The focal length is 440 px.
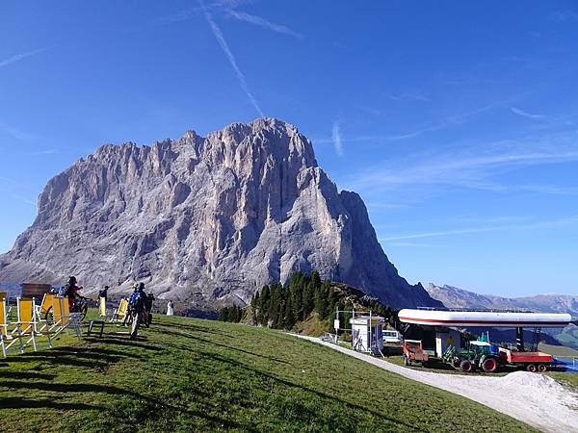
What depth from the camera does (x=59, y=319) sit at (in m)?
14.9

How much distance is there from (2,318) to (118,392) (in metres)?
4.22

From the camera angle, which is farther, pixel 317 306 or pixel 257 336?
pixel 317 306

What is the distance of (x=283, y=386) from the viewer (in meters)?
14.6

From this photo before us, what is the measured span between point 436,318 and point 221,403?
32.5m

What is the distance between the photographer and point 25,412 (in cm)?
884

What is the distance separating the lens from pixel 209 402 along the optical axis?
37.0ft

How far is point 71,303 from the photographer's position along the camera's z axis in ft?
66.9

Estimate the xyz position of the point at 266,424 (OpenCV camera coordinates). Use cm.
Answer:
(-57, 521, 1089)

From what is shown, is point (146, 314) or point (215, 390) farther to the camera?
point (146, 314)

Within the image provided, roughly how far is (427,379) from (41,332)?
958 inches

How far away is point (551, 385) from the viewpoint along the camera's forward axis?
1207 inches

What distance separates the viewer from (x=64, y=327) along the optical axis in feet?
48.8

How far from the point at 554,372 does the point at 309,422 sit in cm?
3356

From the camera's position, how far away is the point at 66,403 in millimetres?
9445

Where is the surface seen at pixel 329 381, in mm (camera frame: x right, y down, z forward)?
(1671, 6744, 17797)

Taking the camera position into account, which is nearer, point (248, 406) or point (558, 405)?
point (248, 406)

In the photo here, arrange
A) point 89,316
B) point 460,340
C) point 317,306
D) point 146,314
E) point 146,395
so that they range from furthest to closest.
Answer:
point 317,306, point 460,340, point 89,316, point 146,314, point 146,395

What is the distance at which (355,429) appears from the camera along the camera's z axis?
12227 mm

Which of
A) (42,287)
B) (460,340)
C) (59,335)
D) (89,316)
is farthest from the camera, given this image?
(460,340)

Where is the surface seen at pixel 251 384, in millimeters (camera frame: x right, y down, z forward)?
(-1168, 5293, 13727)

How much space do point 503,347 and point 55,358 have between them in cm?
4148

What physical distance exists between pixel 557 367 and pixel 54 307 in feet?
137
